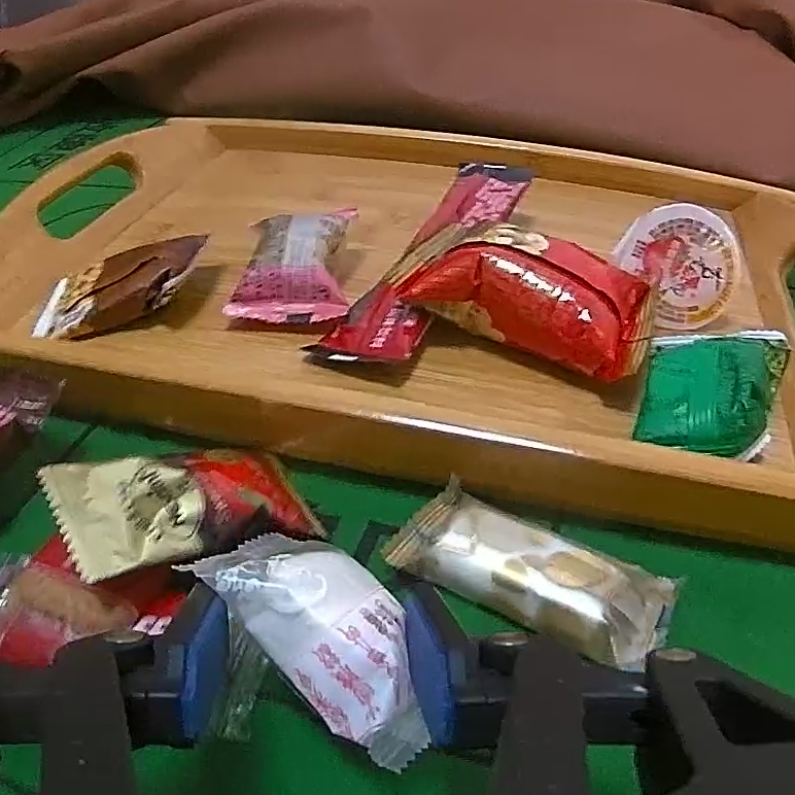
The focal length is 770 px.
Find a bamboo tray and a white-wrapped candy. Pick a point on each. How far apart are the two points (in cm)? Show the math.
Bamboo tray: at (518, 426), depth ≈ 20.4 cm
White-wrapped candy: at (306, 603), depth ≈ 14.1 cm
Offset in the image plane ≈ 6.5 cm
Depth offset = 20.4 − 14.1 = 6.3 cm
Total distance = √(offset in the image plane² + depth offset²) = √(6.5² + 6.3²) = 9.1 cm
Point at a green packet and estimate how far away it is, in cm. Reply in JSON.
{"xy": [706, 399], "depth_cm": 20.4}
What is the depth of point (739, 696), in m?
0.08
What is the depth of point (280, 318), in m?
0.28
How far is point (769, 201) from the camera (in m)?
0.33
